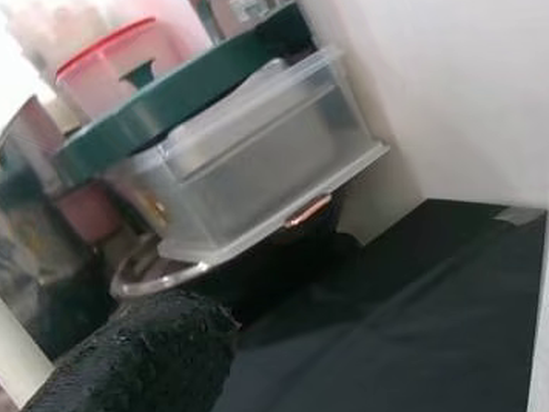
### What distance is the point at (454,275) from the camera at (cm)?
62.2cm

### Distance of the point at (319,27) from the lens (cm)?
77.8cm

### The point at (358,374) vs the point at (195,330): is the first one farther from the camera? (yes/no)
yes

